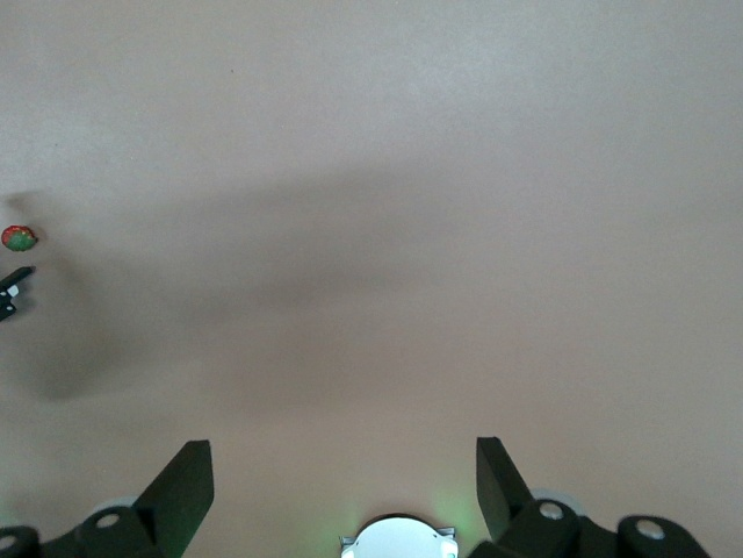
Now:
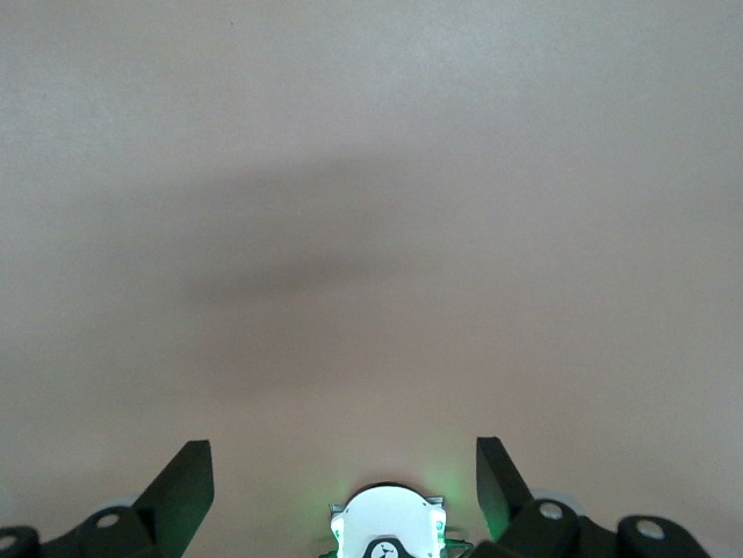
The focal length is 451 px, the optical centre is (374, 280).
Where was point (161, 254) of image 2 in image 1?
[168, 291]
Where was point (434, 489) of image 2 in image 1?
[445, 520]
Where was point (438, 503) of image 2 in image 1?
[449, 535]
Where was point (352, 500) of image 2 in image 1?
[362, 532]
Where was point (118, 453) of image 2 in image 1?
[129, 488]
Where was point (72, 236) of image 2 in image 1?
[82, 276]
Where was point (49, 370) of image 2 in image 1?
[61, 406]
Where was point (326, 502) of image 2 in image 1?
[336, 535]
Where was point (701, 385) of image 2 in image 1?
[715, 409]
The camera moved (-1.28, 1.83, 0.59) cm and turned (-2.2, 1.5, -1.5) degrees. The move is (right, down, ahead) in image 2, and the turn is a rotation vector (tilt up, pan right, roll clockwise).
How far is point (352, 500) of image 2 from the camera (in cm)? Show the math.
Match in image 1: (362, 532)
Lens distortion: small
With the camera's turn undone = (362, 532) rotated by (2.2, -1.5, 1.5) degrees = (344, 509)
Disparity in y = 509 - 500 = 9 px, too small to triangulate
Depth by eye ≈ 72.3 cm
